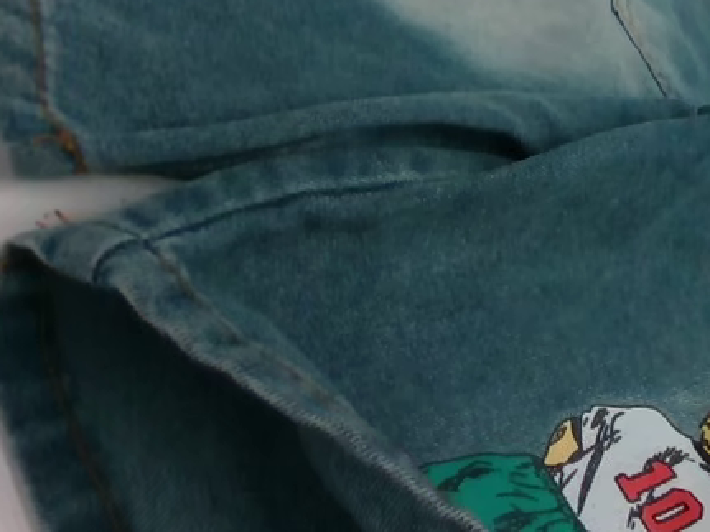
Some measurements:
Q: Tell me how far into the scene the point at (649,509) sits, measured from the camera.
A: 25.5 centimetres
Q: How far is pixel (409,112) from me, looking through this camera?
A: 25.8 centimetres
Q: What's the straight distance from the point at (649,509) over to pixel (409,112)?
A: 11.8 centimetres
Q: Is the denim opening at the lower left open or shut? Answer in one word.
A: Open
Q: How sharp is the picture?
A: The image is somewhat soft and blurry, especially towards the top and left edges.
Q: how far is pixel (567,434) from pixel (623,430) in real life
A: 2.0 centimetres
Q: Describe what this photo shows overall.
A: Blue denim fabric with stitched seams and hems fills most of the view, with a pale surface showing at the left edge. A colourful cartoon-style print in the lower right includes a white shirt with a red number 10 and a green shape beside it.
